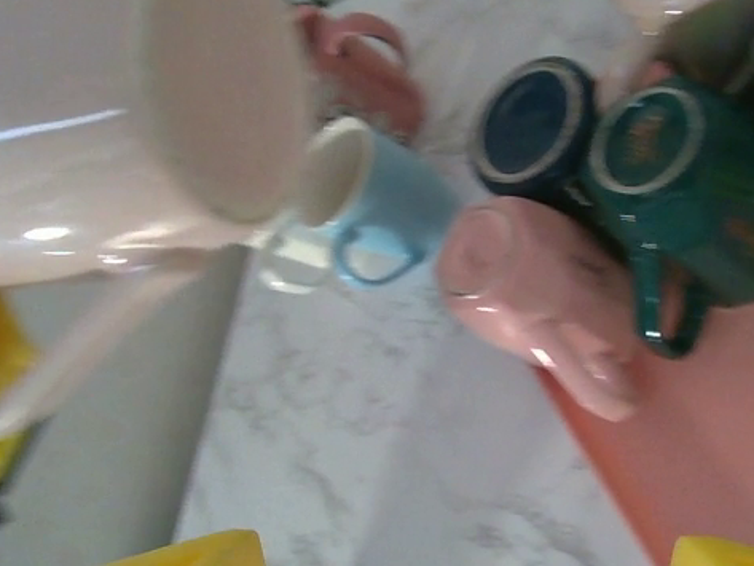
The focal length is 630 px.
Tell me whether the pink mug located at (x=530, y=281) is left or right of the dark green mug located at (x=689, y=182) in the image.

Left

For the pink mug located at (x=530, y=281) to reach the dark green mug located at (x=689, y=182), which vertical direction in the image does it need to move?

Up

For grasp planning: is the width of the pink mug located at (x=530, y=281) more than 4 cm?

Yes

